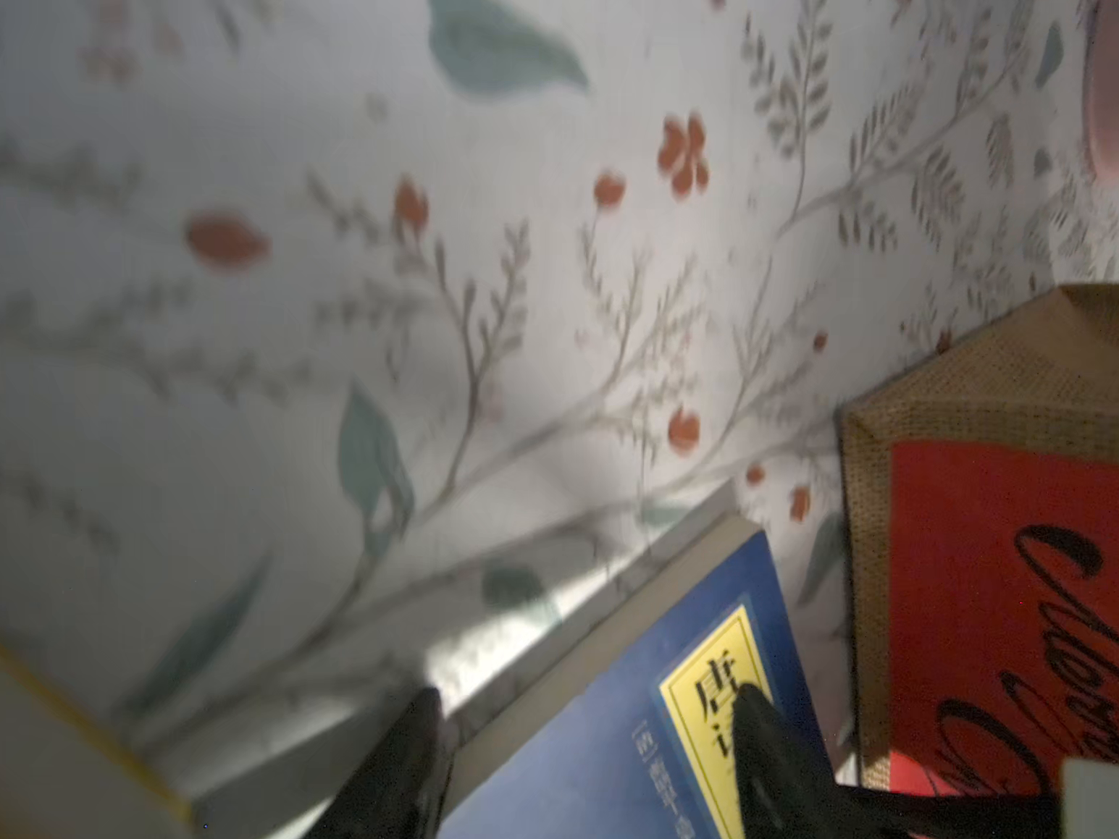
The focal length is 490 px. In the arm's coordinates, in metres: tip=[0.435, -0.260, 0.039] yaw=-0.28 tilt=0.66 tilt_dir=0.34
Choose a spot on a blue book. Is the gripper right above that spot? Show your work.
Blue book: pixel (592, 780)
Where the gripper would land: (557, 680)
Offset right in the picture: about 0.008 m
Offset up in the picture: about -0.024 m
Picture right, in the arm's axes = (cos(yaw), sin(yaw)) = (cos(-0.28), sin(-0.28)) = (0.961, -0.276)
Picture up, in the arm's axes = (-sin(yaw), cos(yaw)) = (0.276, 0.961)
Move = offset right * picture right + offset up * picture up = 0.008 * (0.961, -0.276) + (-0.024) * (0.276, 0.961) = (0.001, -0.025) m
Target = tip + move = (0.435, -0.260) + (0.001, -0.025) = (0.436, -0.285) m
Length of the move = sqrt(0.001^2 + (-0.025)^2) = 0.025 m
Lined up (within 0.02 m)? 0.025 >= 0.02, so no
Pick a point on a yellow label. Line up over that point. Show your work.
Yellow label: pixel (723, 664)
Where the gripper would land: (557, 680)
Offset right in the picture: about 0.047 m
Offset up in the picture: about -0.009 m, ignoring height (the point only appears above the landing spot because of the viewpoint)
Picture right, in the arm's axes = (cos(yaw), sin(yaw)) = (cos(-0.28), sin(-0.28)) = (0.961, -0.276)
Picture up, in the arm's axes = (-sin(yaw), cos(yaw)) = (0.276, 0.961)
Move = offset right * picture right + offset up * picture up = 0.047 * (0.961, -0.276) + (-0.009) * (0.276, 0.961) = (0.043, -0.022) m
Target = tip + move = (0.435, -0.260) + (0.043, -0.022) = (0.478, -0.282) m
Length of the move = sqrt(0.043^2 + (-0.022)^2) = 0.048 m
Lined up already (within 0.02 m)? 0.048 >= 0.02, so no
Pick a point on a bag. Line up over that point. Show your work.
Bag: pixel (1065, 465)
Where the gripper would land: (557, 680)
Offset right in the picture: about 0.121 m
Offset up in the picture: about 0.039 m
Picture right, in the arm's axes = (cos(yaw), sin(yaw)) = (cos(-0.28), sin(-0.28)) = (0.961, -0.276)
Picture up, in the arm's axes = (-sin(yaw), cos(yaw)) = (0.276, 0.961)
Move = offset right * picture right + offset up * picture up = 0.121 * (0.961, -0.276) + 0.039 * (0.276, 0.961) = (0.127, 0.004) m
Target = tip + move = (0.435, -0.260) + (0.127, 0.004) = (0.562, -0.256) m
Length of the move = sqrt(0.127^2 + 0.004^2) = 0.127 m
Lined up already (within 0.02 m)? 0.127 >= 0.02, so no
